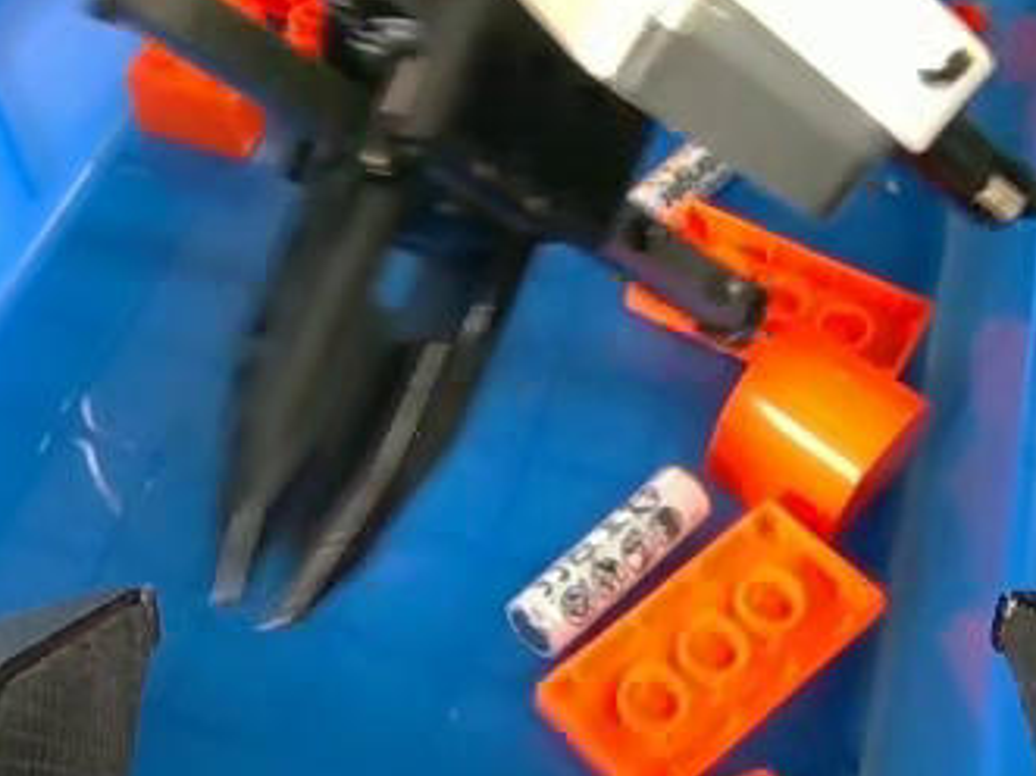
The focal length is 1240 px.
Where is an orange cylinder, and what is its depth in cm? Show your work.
Position in the image: (818, 430)
Opposite edges: (779, 498), (855, 358)
Size in the image = sqrt((855 - 779)^2 + (498 - 358)^2) = 159 px
Actual size ≈ 3.1 cm
Distance = focal length * actual size / size in the image = 1240 * 3.1 / 159 = 24.2 cm
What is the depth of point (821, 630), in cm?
22.0
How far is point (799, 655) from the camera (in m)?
0.218
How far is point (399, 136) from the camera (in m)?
0.164
